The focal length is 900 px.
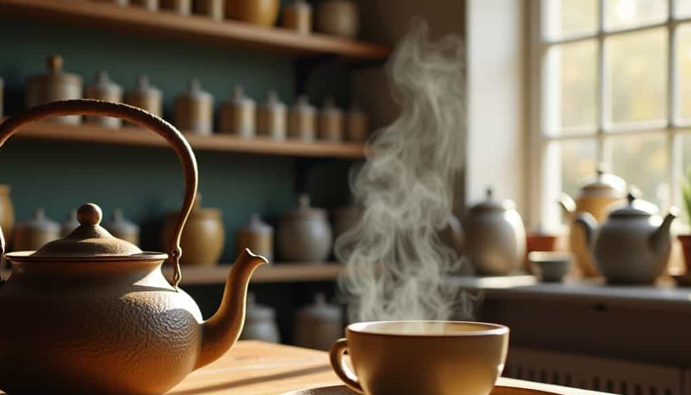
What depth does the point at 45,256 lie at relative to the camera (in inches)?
34.3

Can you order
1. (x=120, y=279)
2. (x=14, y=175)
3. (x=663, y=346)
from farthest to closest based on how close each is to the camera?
(x=14, y=175) → (x=663, y=346) → (x=120, y=279)

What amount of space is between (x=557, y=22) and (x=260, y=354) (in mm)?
2383

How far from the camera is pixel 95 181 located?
307cm

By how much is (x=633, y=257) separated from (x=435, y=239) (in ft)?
2.79

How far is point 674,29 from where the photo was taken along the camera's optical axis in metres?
2.85

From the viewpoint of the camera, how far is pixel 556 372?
2546 mm

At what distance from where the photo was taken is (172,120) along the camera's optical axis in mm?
3045

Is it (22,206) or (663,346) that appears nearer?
(663,346)

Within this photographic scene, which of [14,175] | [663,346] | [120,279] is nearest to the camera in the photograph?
[120,279]

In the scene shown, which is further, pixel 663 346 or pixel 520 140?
pixel 520 140

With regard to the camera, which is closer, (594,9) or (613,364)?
(613,364)

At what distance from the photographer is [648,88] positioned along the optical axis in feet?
9.79

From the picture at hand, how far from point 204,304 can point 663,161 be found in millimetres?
1677

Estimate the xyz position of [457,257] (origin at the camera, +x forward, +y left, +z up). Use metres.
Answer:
(3.01, -0.38, -0.20)

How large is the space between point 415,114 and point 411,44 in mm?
269

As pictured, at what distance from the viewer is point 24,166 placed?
2.91 metres

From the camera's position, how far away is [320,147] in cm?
324

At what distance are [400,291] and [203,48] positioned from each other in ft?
3.77

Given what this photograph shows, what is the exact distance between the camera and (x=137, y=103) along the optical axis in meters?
2.88

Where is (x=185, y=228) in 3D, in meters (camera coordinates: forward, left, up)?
(2.85, 0.50, -0.10)

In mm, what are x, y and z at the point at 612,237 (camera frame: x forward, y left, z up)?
(2482, -736, -109)

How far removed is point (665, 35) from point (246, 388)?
2.35 meters
